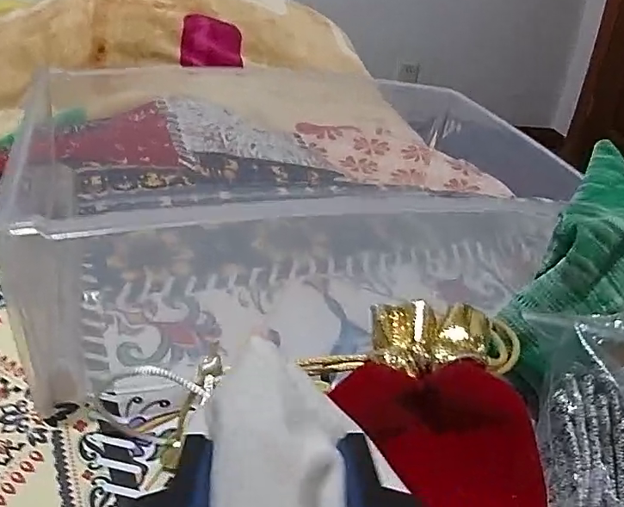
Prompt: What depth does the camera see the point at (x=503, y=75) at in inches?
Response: I'd estimate 77.1 inches.

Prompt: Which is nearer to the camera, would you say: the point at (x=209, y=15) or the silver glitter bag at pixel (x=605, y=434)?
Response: It looks like the silver glitter bag at pixel (x=605, y=434) is nearer.

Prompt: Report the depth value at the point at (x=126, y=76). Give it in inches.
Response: About 10.0 inches.

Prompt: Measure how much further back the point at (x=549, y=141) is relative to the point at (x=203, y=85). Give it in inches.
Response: Looks like 76.6 inches.

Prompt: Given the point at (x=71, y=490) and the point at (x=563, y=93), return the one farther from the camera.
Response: The point at (x=563, y=93), by depth.

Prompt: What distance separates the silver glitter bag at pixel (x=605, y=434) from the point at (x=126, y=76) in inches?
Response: Roughly 10.6 inches.

